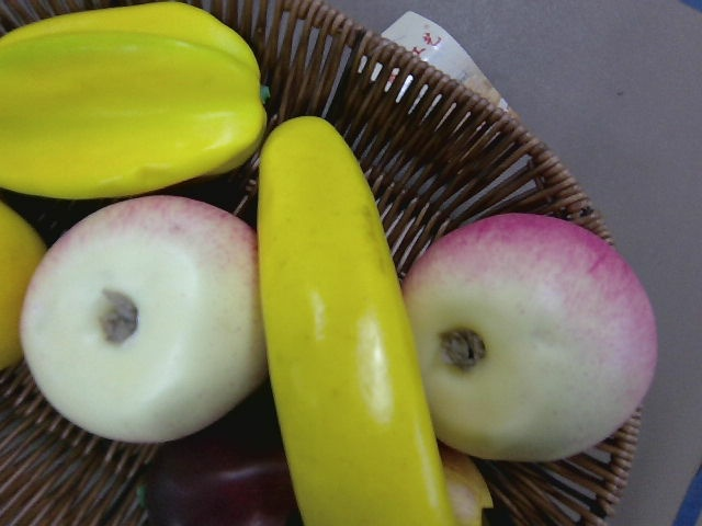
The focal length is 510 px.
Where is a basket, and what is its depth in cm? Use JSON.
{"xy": [450, 161], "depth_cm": 20.3}
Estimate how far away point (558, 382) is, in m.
0.134
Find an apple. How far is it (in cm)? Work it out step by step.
Location: (532, 320)
Endpoints: (508, 214), (563, 457)
Size in pixels = sqrt((563 - 508)^2 + (457 - 214)^2) = 249 px
Physical size ≈ 7.2 cm
Depth = focal length * physical size / size in pixels = 510 * 7.2 / 249 = 14.7 cm
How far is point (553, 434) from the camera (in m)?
0.136
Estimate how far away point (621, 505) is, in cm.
22.4
